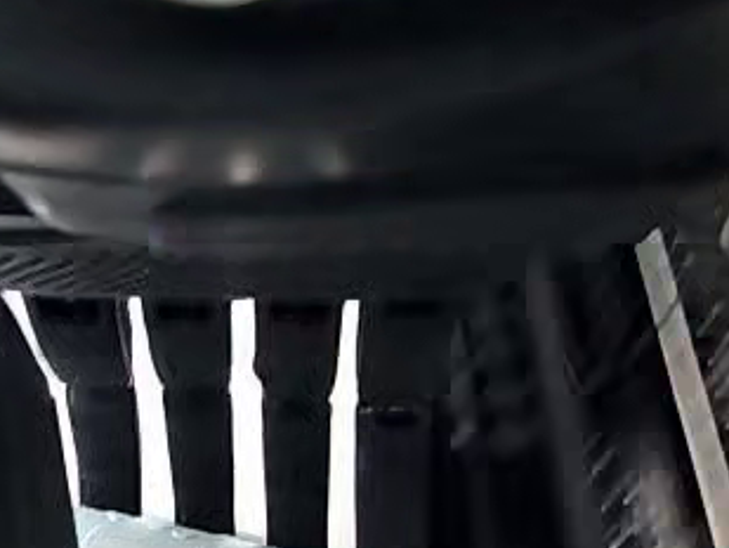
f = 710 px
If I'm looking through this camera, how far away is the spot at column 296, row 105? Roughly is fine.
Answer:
0.06 m
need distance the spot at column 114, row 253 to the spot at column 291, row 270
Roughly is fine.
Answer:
0.02 m
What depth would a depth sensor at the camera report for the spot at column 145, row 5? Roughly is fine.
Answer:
0.05 m
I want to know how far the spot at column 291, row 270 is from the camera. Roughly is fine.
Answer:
0.08 m
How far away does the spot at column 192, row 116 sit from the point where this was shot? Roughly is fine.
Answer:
0.05 m
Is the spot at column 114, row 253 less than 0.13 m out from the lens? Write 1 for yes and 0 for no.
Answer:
1
